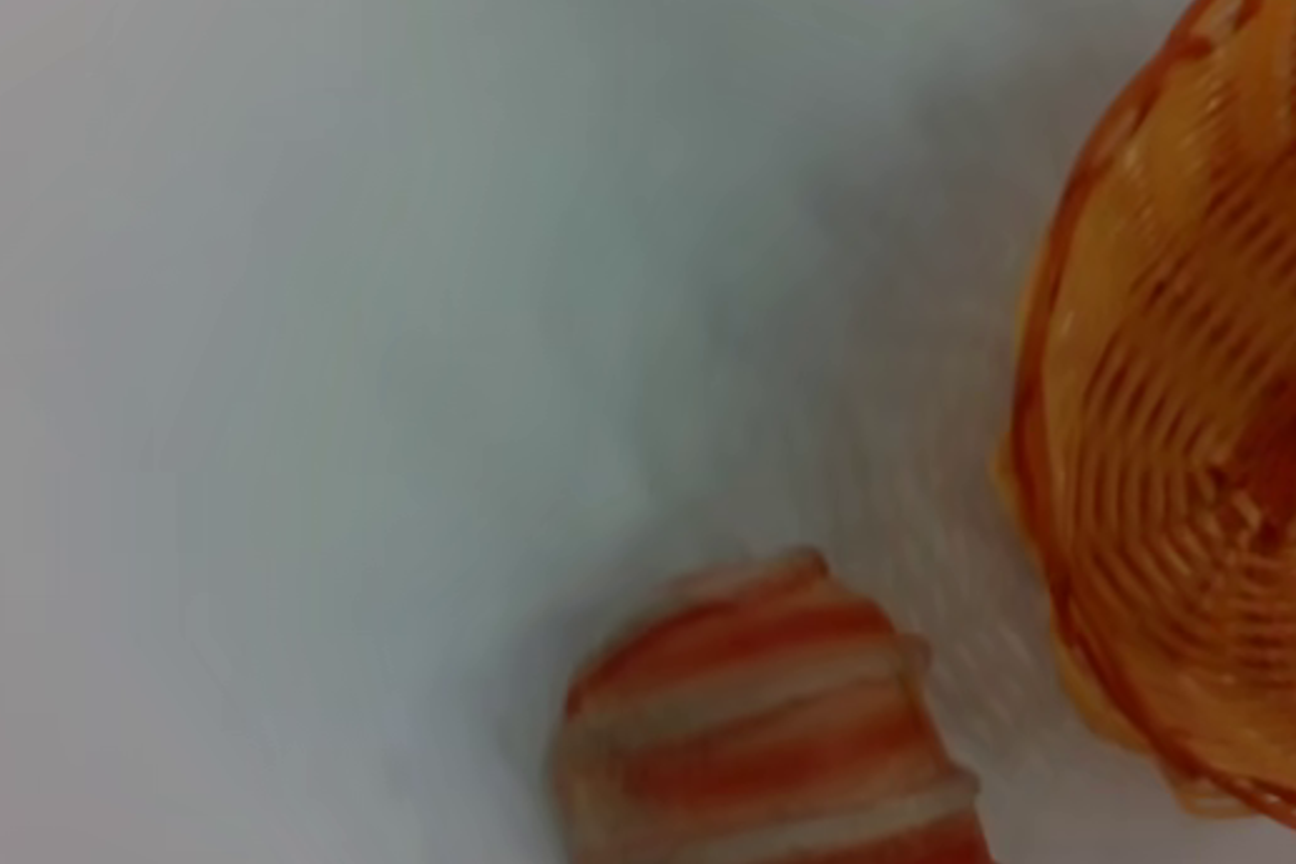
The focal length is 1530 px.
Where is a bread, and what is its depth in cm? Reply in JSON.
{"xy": [794, 837], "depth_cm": 21.4}
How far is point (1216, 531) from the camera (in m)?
0.27
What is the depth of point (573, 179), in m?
0.27
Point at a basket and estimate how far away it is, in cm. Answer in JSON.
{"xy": [1247, 408], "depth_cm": 27.4}
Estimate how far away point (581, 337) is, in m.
0.27
